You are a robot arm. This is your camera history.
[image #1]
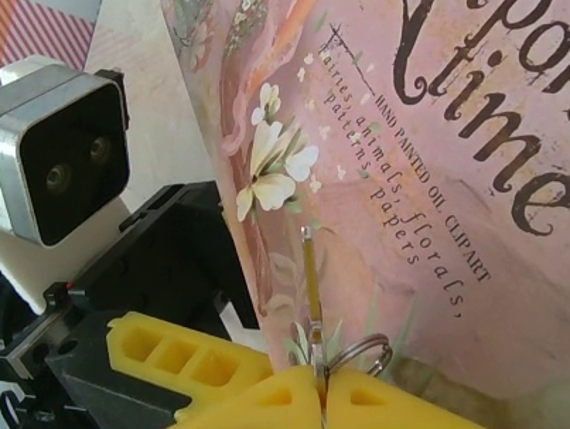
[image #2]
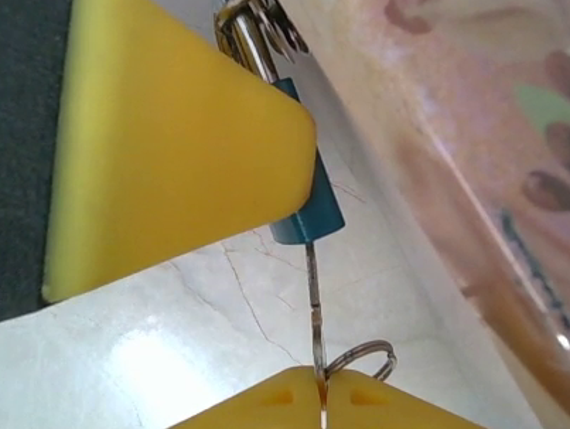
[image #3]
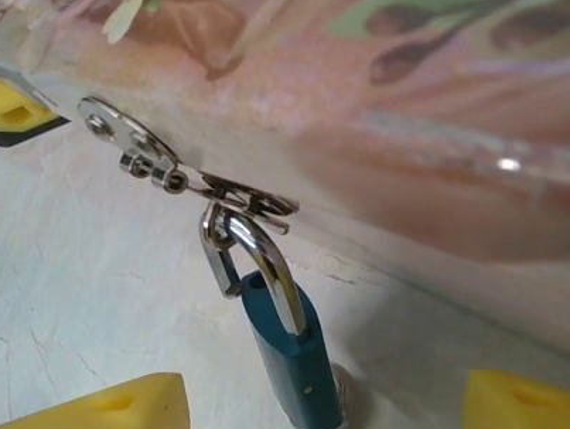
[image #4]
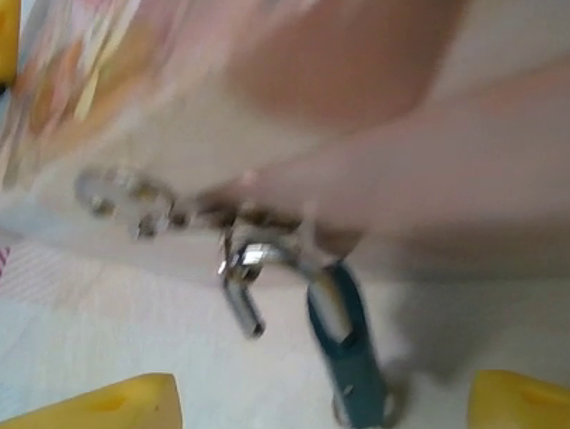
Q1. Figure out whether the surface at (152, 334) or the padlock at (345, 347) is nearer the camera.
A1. The padlock at (345, 347)

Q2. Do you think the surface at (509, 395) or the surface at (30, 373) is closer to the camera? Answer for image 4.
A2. The surface at (509, 395)

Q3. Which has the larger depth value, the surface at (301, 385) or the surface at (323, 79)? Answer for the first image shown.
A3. The surface at (323, 79)

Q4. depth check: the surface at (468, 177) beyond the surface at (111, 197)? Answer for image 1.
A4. No

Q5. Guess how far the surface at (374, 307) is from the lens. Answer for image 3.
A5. 13.2 cm

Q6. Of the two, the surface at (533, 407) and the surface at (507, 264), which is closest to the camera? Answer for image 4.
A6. The surface at (533, 407)

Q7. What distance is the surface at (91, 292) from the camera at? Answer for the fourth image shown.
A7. 32.9 cm

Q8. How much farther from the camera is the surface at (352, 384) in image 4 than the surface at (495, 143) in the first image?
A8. 2.4 cm

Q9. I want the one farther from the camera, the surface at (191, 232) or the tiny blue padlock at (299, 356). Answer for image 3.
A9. The surface at (191, 232)

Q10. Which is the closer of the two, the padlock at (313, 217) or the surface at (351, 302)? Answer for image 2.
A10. The padlock at (313, 217)

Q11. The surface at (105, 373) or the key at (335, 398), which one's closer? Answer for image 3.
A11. The key at (335, 398)

